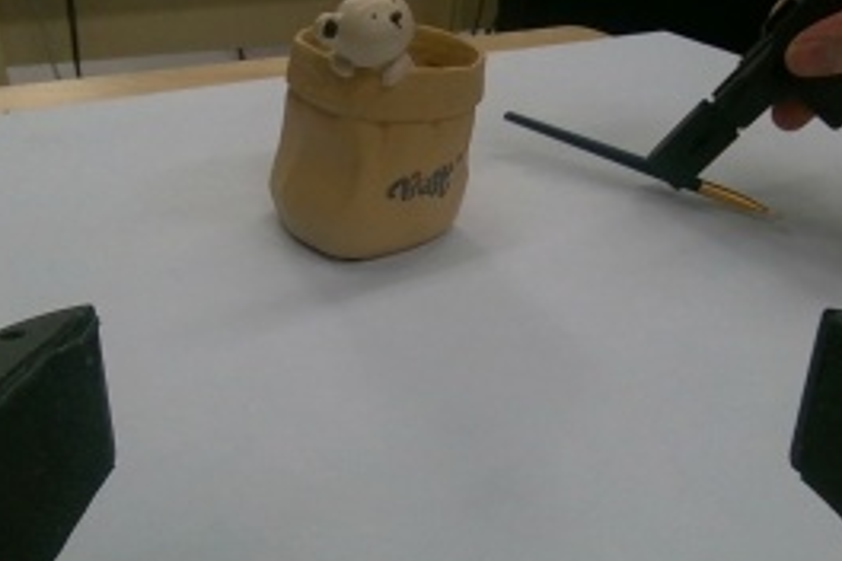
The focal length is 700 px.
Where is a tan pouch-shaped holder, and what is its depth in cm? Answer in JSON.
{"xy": [371, 151], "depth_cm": 25.5}
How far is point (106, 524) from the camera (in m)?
0.175
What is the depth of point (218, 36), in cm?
162.6
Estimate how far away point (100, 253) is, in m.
0.272
